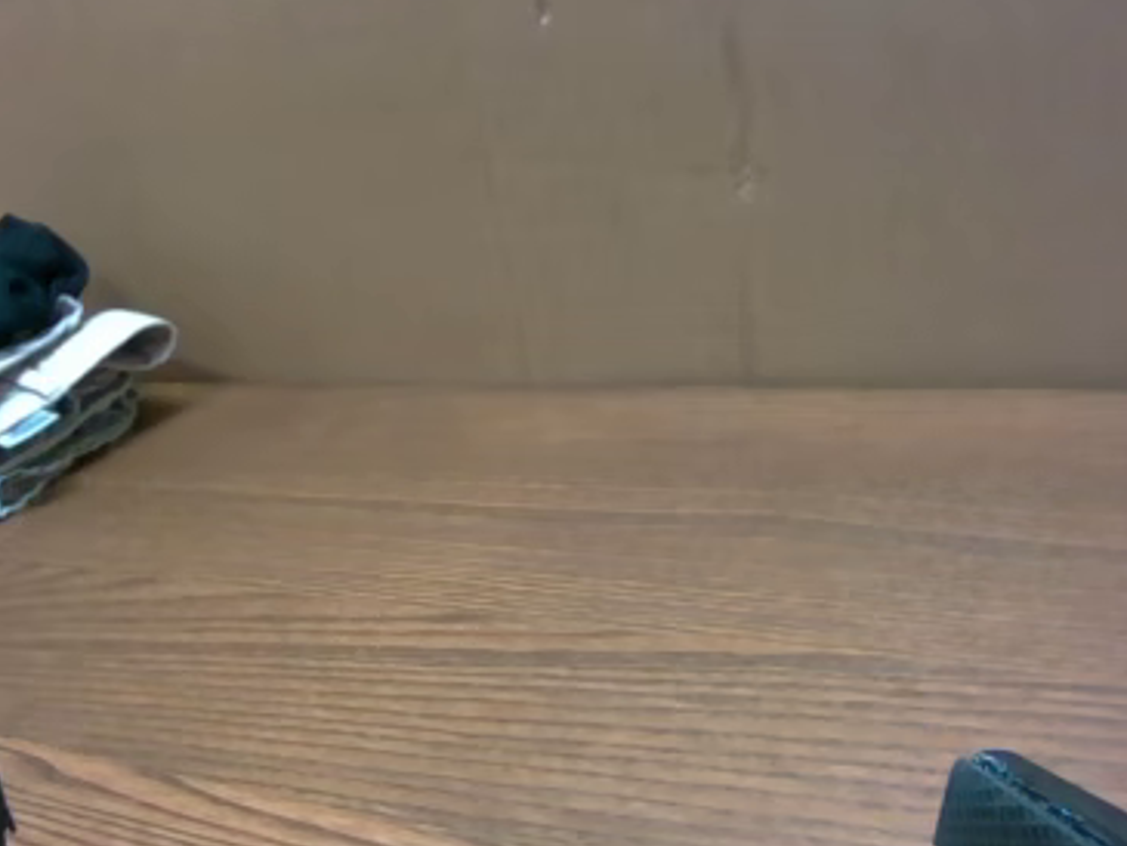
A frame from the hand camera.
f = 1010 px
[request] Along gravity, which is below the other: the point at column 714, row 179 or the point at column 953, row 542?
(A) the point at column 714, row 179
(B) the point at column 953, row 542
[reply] (B) the point at column 953, row 542
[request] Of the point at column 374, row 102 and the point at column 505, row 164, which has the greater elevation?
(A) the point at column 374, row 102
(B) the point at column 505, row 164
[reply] (A) the point at column 374, row 102
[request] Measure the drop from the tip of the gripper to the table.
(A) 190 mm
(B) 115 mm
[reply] (A) 190 mm
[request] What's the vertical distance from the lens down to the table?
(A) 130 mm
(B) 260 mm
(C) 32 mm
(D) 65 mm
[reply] (B) 260 mm
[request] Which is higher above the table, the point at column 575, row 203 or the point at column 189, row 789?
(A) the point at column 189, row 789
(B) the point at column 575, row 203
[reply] (B) the point at column 575, row 203
